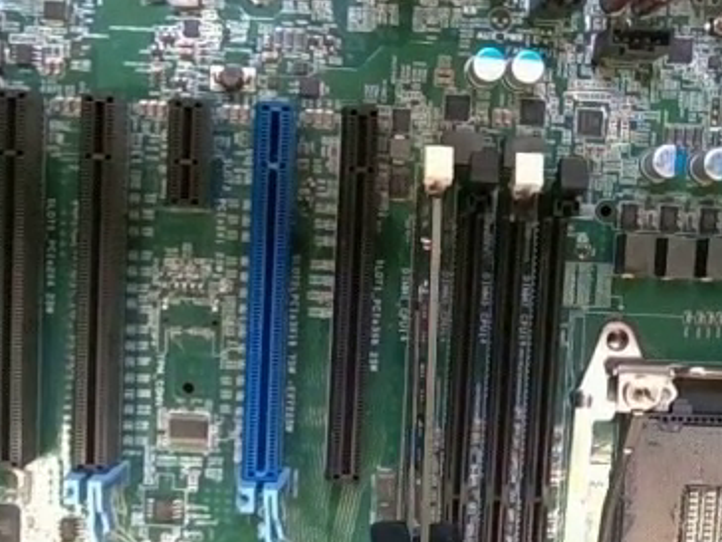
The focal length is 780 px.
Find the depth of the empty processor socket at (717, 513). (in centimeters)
19.8cm.
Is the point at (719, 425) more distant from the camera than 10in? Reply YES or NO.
NO.
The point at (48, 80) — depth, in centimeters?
19.2cm.
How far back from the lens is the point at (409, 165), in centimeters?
19.5cm.
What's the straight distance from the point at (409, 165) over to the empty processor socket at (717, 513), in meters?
0.119m.
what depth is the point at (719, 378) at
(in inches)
7.7in.
